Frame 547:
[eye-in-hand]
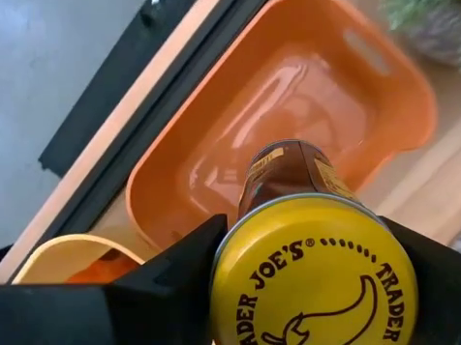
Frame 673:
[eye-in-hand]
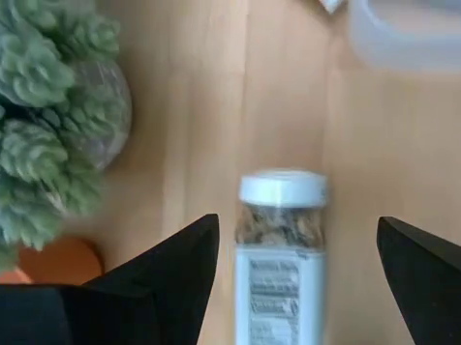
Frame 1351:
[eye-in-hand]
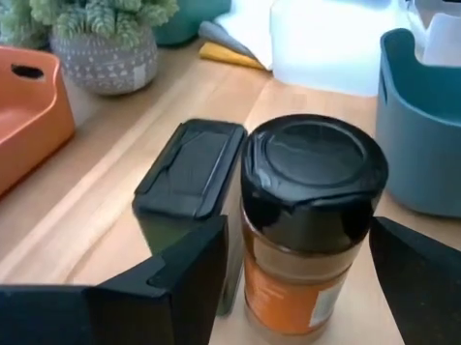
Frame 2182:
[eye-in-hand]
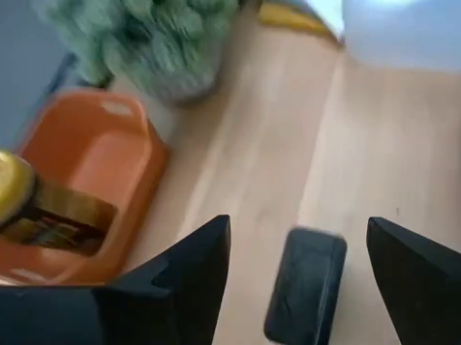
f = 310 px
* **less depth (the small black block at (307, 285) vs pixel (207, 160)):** The small black block at (307, 285)
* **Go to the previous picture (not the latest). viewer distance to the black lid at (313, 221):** 82 mm
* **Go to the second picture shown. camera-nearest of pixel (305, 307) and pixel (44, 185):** Pixel (44, 185)
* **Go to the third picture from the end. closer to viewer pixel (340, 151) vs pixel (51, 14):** Pixel (51, 14)
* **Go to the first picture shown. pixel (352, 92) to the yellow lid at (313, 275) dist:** 167 mm
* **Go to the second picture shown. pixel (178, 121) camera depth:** 191 mm
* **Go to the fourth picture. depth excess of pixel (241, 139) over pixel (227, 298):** 53 mm
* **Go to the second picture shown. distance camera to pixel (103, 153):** 167 mm
